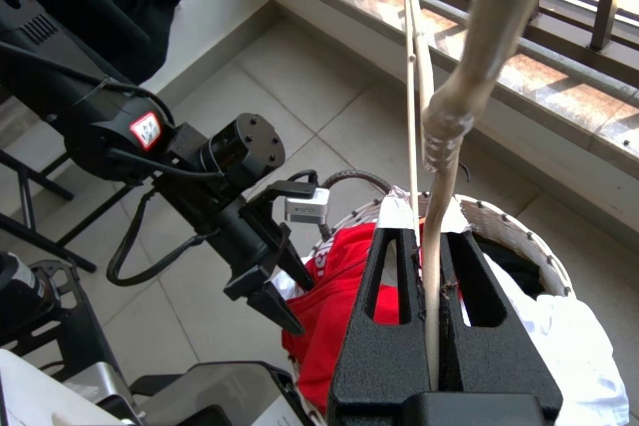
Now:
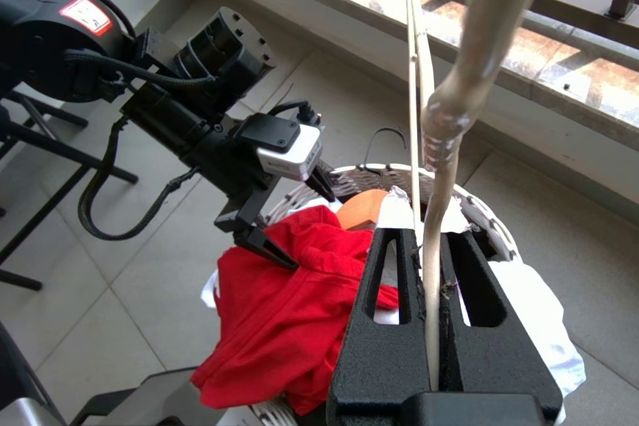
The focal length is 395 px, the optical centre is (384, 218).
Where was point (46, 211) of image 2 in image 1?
[114, 201]
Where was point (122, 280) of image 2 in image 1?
[170, 273]
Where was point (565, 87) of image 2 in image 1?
[625, 143]
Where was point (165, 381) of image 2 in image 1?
[210, 371]
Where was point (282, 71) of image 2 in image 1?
[345, 99]
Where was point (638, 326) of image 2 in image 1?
out of view
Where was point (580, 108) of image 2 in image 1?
[638, 164]
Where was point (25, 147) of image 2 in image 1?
hidden
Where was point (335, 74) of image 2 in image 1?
[395, 107]
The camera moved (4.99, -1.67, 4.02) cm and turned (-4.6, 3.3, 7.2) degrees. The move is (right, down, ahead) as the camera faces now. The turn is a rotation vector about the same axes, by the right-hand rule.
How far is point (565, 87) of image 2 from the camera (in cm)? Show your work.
Same point in image 1: (625, 143)
Lens distortion: small
Corrected for the turn = (625, 143) rotated by (4.6, -3.3, -7.2) degrees = (587, 84)
Disparity in x = 587 − 565 = 22 px
Pixels from centre = 587 − 384 = 203 px
Depth = (focal length × move right − pixels from centre × move ahead) ÷ disparity = (395 × 4.99 − 203 × 4.02) ÷ 22 = (1971.05 − 816.06) ÷ 22 = 1154.99 ÷ 22 = 52.5 cm
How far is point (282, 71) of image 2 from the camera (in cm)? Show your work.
Same point in image 1: (345, 99)
Lens distortion: small
Corrected for the turn = (345, 99) rotated by (4.6, -3.3, -7.2) degrees = (303, 70)
Disparity in x = 303 − 282 = 21 px
Pixels from centre = 303 − 384 = -81 px
Depth = (focal length × move right − pixels from centre × move ahead) ÷ disparity = (395 × 4.99 − (-81) × 4.02) ÷ 21 = (1971.05 − (-325.62)) ÷ 21 = 2296.67 ÷ 21 = 109.4 cm
